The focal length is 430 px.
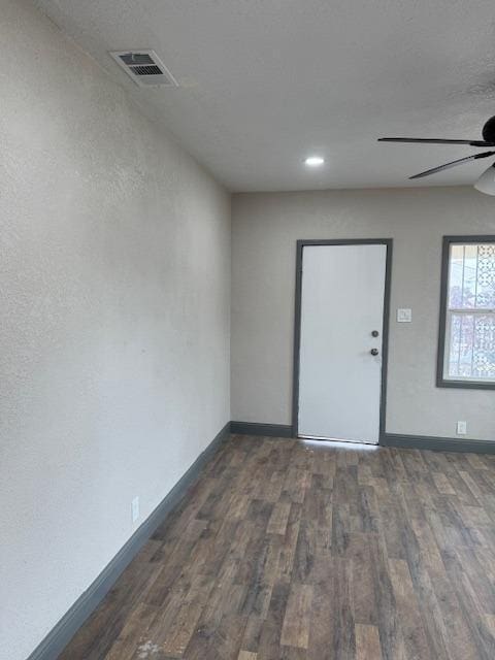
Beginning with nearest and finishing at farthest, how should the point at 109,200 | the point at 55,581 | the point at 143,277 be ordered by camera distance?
1. the point at 55,581
2. the point at 109,200
3. the point at 143,277

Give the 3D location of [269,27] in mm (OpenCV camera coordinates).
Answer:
(86, -1174, 1662)

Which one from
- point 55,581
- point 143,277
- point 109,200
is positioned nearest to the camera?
point 55,581

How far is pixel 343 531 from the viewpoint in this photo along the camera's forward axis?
2775 mm

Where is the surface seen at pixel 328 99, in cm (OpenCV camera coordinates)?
(43, -123, 228)

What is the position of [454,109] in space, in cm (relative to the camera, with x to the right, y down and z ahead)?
(115, -123, 239)

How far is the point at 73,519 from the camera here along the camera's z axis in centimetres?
191

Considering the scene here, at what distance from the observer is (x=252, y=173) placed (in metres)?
3.72

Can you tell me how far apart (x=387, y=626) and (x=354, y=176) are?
10.8 ft

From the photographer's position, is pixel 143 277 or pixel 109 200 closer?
pixel 109 200

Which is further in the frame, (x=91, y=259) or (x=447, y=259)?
(x=447, y=259)

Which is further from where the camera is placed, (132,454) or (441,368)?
(441,368)

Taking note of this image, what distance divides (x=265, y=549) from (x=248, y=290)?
2.63 meters

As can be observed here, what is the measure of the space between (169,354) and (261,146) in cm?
160

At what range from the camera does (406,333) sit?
4246mm

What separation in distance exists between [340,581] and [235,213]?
3.43 metres

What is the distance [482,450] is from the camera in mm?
4145

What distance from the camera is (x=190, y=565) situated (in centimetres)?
241

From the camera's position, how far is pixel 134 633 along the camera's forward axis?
1921 mm

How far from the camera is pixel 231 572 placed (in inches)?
92.6

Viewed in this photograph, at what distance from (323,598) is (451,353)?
2.83 meters

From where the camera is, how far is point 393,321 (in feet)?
14.0

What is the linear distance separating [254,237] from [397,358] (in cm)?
191
